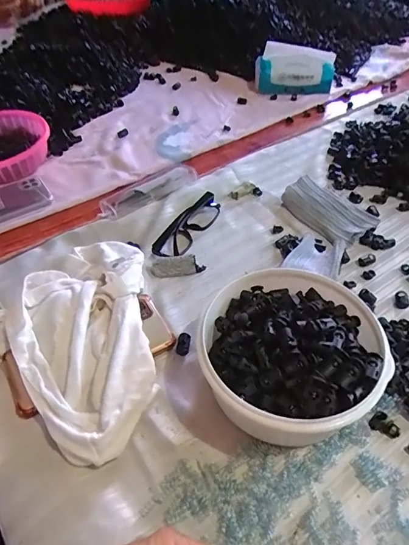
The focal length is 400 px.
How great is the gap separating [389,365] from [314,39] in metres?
0.913

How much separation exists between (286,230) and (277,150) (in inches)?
8.75

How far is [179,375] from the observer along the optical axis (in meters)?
0.407

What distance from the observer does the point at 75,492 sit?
0.325 m

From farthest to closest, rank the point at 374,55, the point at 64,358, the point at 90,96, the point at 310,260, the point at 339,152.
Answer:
the point at 374,55 > the point at 90,96 > the point at 339,152 > the point at 310,260 > the point at 64,358

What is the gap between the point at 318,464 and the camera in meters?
0.339

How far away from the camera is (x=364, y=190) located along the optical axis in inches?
23.84

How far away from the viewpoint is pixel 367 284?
18.87 inches

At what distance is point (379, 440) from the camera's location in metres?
0.353

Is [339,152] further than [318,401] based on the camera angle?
Yes

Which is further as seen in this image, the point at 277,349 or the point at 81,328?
the point at 81,328

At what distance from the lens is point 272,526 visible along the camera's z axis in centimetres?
31.0

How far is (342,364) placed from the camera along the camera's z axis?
320 millimetres

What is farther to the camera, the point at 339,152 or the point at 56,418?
the point at 339,152

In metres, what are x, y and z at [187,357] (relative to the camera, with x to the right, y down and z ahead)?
(-0.018, 0.091, 0.423)

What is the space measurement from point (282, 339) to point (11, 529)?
0.267m

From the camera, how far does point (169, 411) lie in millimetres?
379

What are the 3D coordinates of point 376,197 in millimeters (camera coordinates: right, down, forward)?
(258, -113, 595)

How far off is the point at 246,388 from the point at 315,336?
0.074 metres

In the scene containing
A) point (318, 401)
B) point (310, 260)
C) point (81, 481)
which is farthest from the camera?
point (310, 260)

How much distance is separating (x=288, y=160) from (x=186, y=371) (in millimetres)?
432

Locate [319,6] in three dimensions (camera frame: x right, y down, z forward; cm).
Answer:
(30.3, -69.7, 103.9)

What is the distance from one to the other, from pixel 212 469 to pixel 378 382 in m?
0.157
